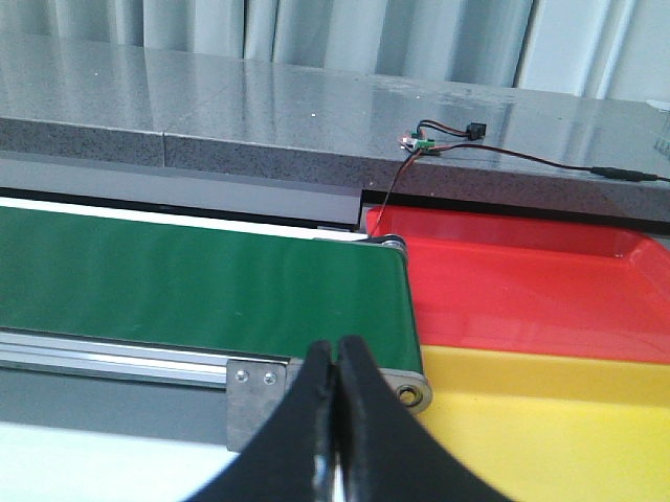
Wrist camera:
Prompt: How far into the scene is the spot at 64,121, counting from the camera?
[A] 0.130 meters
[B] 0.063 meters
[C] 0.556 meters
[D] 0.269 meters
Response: C

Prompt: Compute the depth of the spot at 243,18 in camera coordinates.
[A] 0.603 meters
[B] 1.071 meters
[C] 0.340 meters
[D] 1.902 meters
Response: B

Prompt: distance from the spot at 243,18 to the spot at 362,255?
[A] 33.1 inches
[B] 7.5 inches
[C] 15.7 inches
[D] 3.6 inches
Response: A

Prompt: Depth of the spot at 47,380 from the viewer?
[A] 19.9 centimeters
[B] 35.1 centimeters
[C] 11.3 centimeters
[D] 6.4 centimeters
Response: B

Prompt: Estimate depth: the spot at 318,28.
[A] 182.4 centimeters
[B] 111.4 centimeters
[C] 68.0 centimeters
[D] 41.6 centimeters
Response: B

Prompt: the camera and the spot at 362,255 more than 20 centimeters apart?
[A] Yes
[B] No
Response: A

